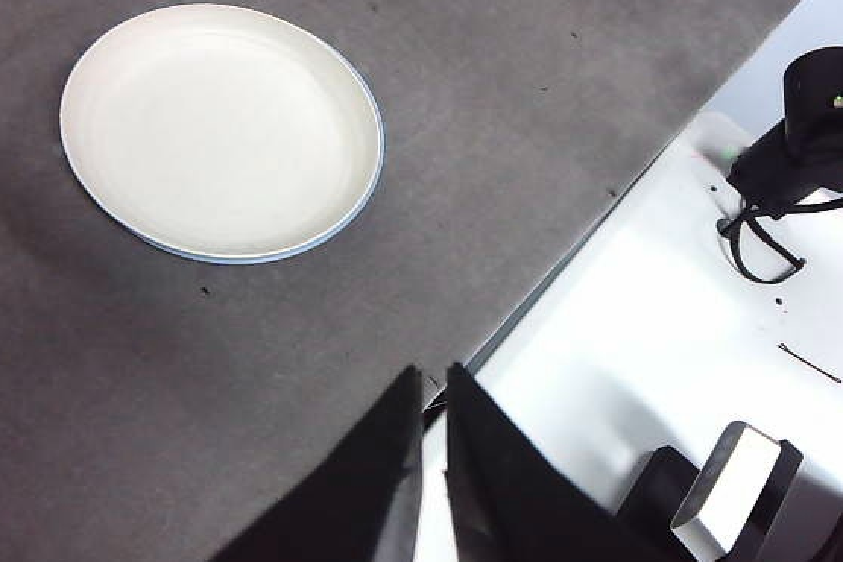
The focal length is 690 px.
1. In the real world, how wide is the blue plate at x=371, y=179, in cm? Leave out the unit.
21.0
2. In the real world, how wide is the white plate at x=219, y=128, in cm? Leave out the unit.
21.0
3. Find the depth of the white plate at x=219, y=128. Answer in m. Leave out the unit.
0.489
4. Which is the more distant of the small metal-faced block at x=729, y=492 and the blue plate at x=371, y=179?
blue plate
